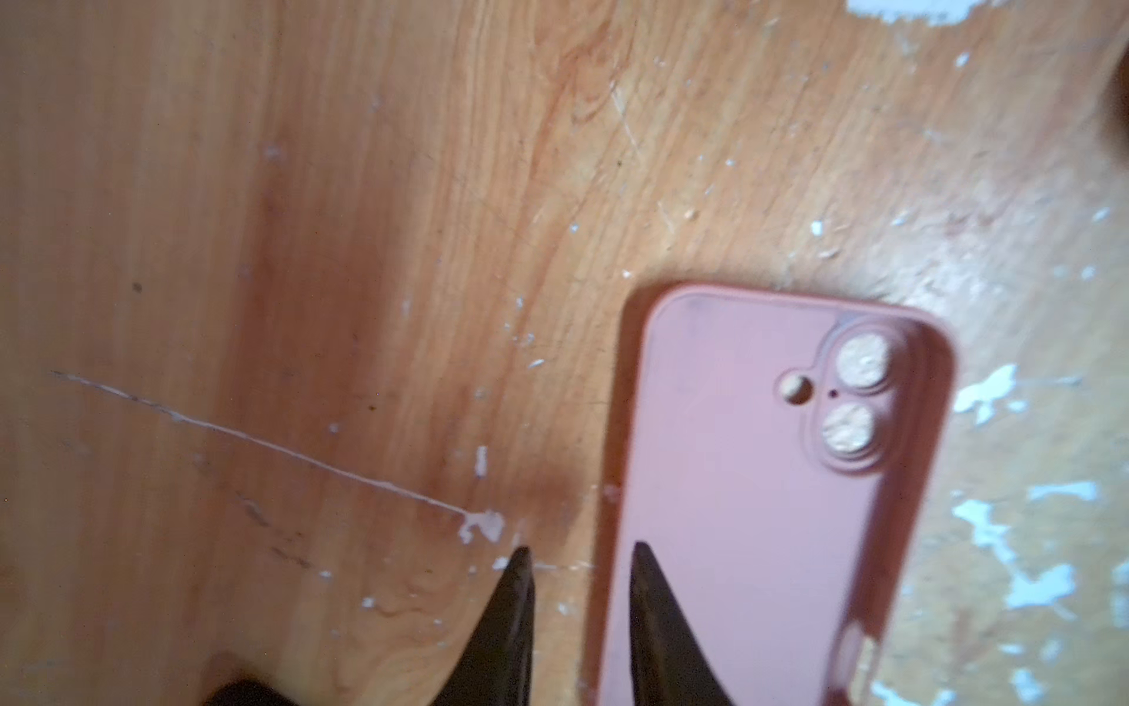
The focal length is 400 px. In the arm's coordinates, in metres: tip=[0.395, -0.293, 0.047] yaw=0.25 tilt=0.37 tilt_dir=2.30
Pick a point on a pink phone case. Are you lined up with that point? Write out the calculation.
Pink phone case: at (774, 525)
Going straight down, the gripper lands at: (587, 498)
Gap right in the image: about 0.056 m
Gap up in the image: about -0.005 m
Image right, in the arm's axes = (cos(yaw), sin(yaw)) = (cos(0.25), sin(0.25)) = (0.969, 0.247)
Image up, in the arm's axes = (-sin(yaw), cos(yaw)) = (-0.247, 0.969)
Move = gap right * image right + gap up * image up = 0.056 * (0.969, 0.247) + (-0.005) * (-0.247, 0.969) = (0.055, 0.009) m
New position = tip + move = (0.395, -0.293) + (0.055, 0.009) = (0.450, -0.284) m
Distance to move = sqrt(0.055^2 + 0.009^2) = 0.056 m
Lined up (within 0.02 m)? 0.056 >= 0.02, so no
